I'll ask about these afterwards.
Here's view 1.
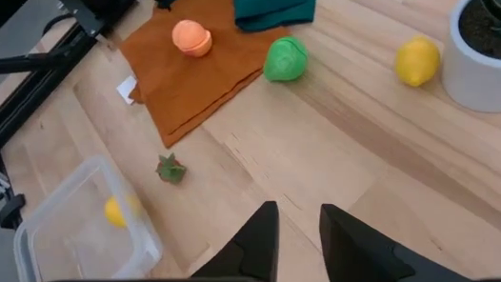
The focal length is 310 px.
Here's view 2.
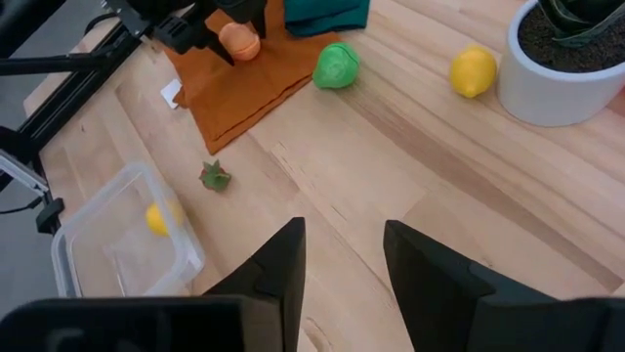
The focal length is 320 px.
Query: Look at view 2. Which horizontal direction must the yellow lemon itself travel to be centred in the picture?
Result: left
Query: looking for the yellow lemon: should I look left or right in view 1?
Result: right
